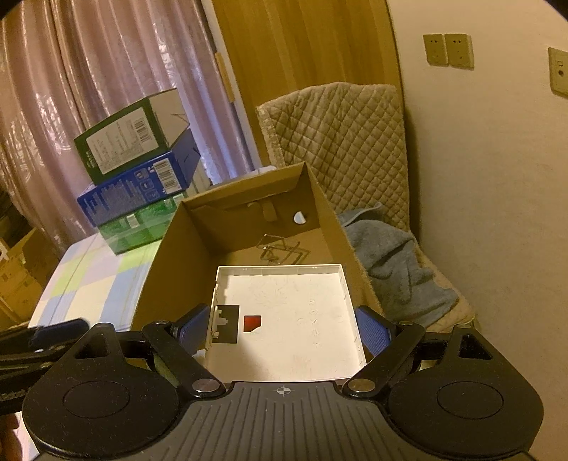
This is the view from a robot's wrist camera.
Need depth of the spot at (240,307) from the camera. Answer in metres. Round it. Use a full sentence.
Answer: Looking through the camera, the spot at (240,307) is about 0.15 metres away.
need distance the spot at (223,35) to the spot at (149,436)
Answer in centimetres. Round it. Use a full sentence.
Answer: The spot at (223,35) and the spot at (149,436) are 76 centimetres apart.
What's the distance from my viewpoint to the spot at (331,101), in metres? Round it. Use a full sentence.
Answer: Looking through the camera, the spot at (331,101) is about 0.63 metres away.
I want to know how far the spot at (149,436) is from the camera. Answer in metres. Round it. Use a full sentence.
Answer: Relative to the camera, the spot at (149,436) sits at a depth of 0.04 metres.
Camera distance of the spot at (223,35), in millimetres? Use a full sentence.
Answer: From where the picture was taken, the spot at (223,35) is about 513 millimetres away.
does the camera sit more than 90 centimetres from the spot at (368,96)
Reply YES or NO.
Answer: NO
